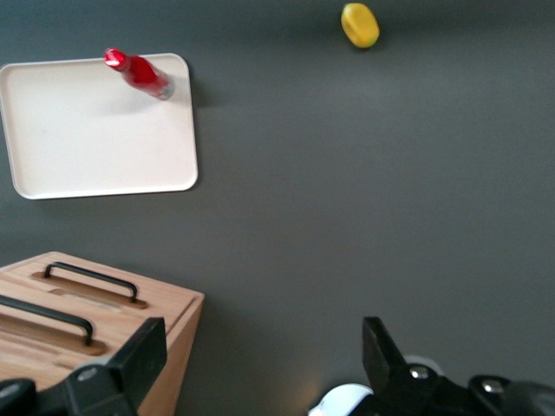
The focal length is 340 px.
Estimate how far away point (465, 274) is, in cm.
68.6
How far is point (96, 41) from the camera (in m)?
0.639
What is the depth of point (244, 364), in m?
0.705
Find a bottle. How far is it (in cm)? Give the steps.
Location: (140, 74)
Endpoints: (129, 85), (147, 61)
Span in pixels = √((147 - 129)² + (85 - 61)²) = 30 px
Real span ≈ 4.9 cm
Distance = focal length × real span / span in pixels = 340 × 4.9 / 30 = 55.5 cm
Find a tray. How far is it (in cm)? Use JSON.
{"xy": [96, 129], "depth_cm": 65.4}
